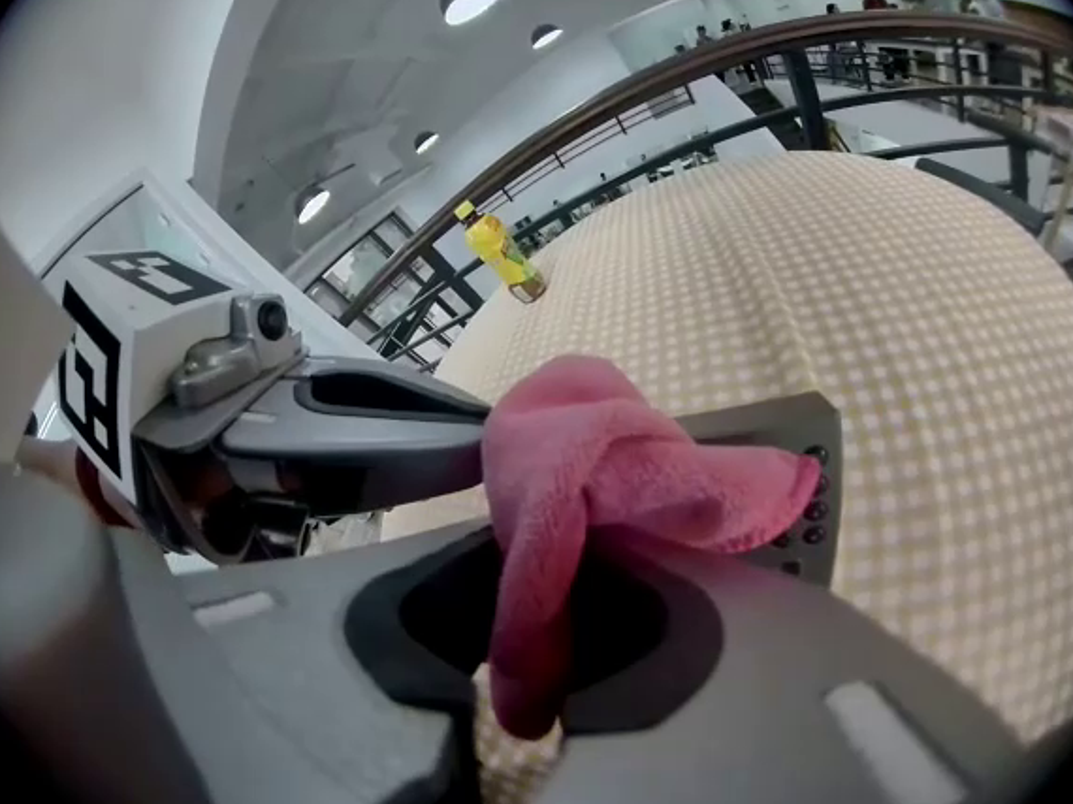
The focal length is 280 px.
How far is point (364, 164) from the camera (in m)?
3.646
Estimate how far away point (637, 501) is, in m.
0.078
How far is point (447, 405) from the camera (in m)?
0.131
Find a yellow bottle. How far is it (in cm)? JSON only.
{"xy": [488, 236], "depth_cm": 45.4}
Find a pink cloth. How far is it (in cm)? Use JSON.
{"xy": [612, 469], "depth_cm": 8.0}
